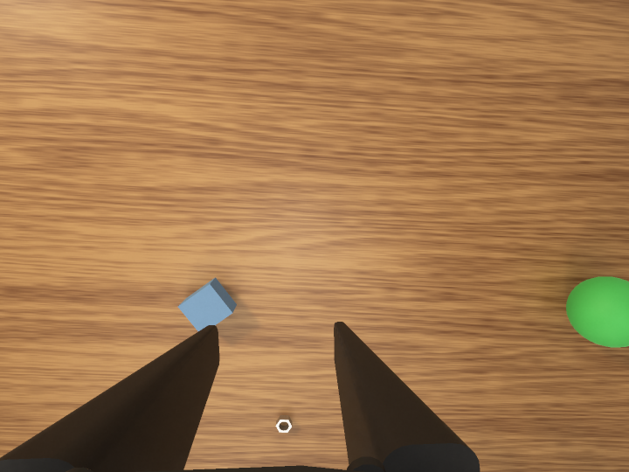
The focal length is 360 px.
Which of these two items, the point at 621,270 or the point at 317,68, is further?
the point at 621,270

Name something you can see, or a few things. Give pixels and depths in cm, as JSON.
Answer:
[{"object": "block", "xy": [208, 305], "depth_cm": 22.1}, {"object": "ball", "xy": [601, 310], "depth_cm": 21.0}, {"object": "nut", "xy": [284, 427], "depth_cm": 25.0}]

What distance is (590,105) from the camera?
0.23 meters

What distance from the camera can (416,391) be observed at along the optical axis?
252mm

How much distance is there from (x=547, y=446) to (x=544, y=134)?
0.722ft

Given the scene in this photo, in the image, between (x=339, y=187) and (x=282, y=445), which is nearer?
(x=339, y=187)

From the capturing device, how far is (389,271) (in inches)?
9.35

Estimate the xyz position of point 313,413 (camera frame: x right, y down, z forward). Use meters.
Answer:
(-0.001, 0.123, 0.252)

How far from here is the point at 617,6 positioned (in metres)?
0.22

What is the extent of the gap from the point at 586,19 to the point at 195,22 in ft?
0.76

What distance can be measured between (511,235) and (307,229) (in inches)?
5.25

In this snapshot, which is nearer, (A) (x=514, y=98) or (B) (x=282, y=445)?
(A) (x=514, y=98)

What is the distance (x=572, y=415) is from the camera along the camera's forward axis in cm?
26.0

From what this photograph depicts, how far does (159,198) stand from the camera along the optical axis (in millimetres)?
225

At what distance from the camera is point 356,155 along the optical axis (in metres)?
0.23

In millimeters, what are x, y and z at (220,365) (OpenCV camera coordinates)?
(-63, 87, 244)

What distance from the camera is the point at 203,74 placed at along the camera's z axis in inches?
8.43

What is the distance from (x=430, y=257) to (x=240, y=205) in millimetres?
127
